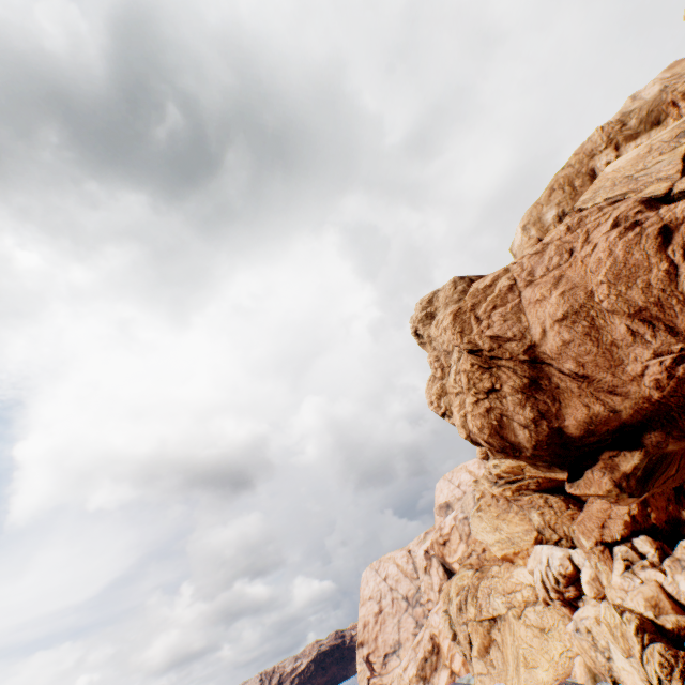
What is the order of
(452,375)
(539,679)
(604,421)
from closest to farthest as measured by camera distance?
(604,421), (452,375), (539,679)

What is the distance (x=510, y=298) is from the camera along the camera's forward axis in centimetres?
2200

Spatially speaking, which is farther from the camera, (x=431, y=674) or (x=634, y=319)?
(x=431, y=674)

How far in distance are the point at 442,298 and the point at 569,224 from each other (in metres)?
17.3

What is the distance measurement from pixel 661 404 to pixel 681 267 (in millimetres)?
6505

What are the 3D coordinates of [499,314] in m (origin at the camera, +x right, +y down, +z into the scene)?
(10.06, -1.82, 21.98)

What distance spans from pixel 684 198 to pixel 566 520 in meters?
56.1

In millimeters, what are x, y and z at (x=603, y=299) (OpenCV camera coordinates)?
(13055, -2171, 17156)

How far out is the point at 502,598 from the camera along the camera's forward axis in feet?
205

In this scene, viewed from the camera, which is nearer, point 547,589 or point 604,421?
point 604,421

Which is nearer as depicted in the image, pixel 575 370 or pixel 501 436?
pixel 575 370

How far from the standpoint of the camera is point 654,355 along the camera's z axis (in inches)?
624

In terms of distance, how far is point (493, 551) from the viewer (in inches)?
2694

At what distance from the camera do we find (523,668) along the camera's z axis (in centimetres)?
5150

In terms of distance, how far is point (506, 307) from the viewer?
71.8 feet

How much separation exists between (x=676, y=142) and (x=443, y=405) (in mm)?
22127

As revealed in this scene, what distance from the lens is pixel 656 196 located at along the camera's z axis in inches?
719

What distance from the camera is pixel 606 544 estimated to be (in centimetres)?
4500

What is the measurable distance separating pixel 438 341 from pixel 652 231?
16.9m

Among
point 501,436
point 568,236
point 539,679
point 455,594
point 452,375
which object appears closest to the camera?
point 568,236

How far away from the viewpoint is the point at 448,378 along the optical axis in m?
27.9

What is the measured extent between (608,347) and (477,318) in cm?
743

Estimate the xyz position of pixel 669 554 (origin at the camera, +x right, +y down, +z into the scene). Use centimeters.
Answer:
(3974, 2582, 4162)
